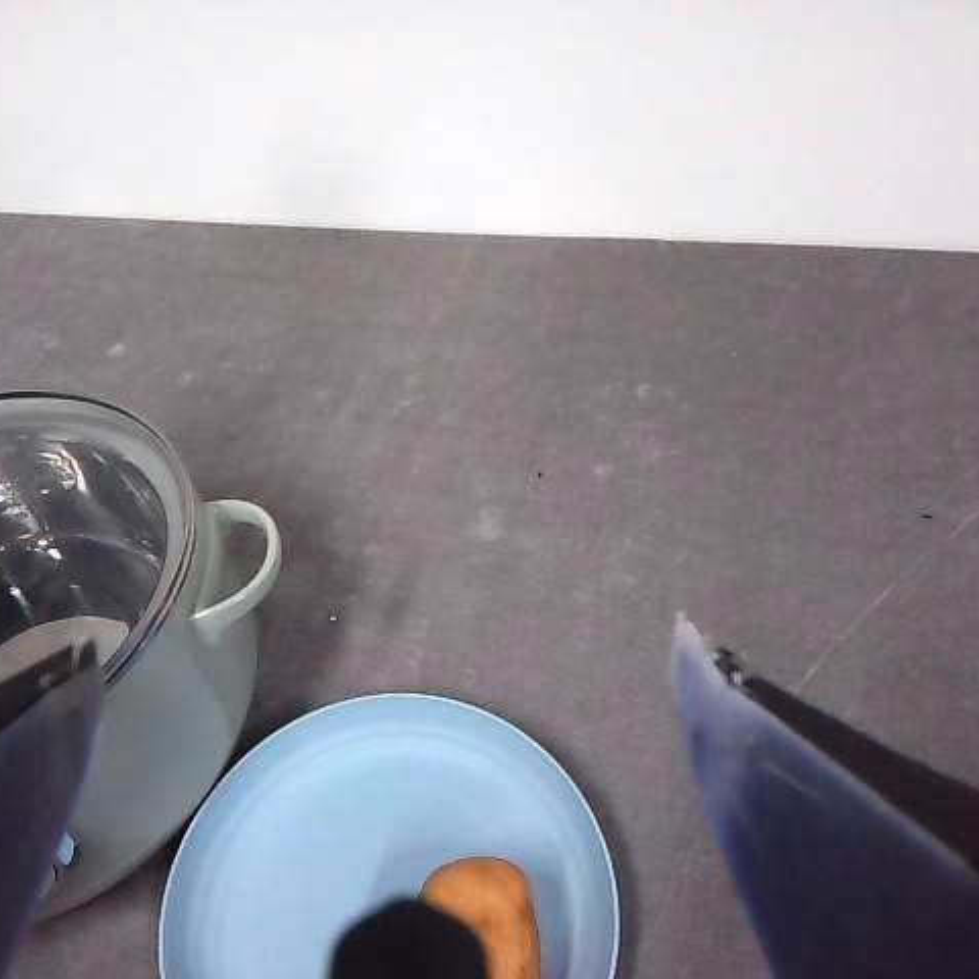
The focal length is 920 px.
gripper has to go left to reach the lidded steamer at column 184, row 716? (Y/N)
Y

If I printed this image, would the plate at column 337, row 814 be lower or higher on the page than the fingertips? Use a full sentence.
In the image, the plate at column 337, row 814 appears lower than the fingertips.

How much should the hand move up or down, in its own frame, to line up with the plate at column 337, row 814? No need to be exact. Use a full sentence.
In the gripper's frame, the plate at column 337, row 814 sits relative to its pointing line, up or down, at 10 inches down.

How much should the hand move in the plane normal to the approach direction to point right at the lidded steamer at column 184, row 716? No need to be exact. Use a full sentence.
To center the lidded steamer at column 184, row 716 on the tool axis, the gripper moves 4 inches left and 7 inches down.

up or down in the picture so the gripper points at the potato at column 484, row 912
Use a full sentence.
In this camera frame, the fingers aim at the potato at column 484, row 912 once they move down.

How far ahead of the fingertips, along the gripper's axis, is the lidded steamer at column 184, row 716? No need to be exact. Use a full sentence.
For the fingertips to be even with the lidded steamer at column 184, row 716, the arm must advance 9 inches.

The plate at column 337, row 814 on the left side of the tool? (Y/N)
Y

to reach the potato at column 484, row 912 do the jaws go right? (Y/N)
Y

